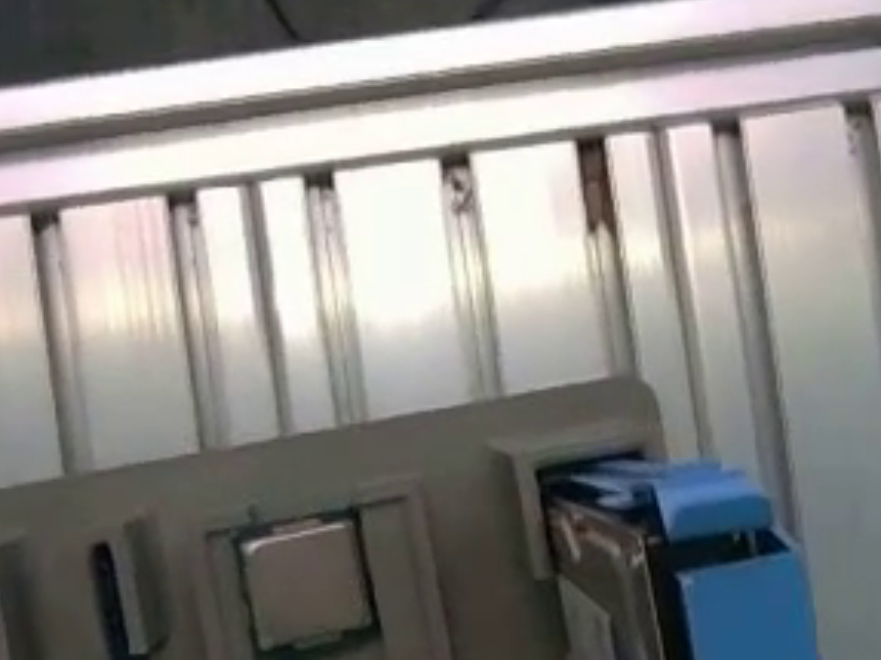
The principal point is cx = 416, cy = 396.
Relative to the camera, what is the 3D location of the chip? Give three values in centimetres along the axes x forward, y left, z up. (33.4, 3.0, -5.1)
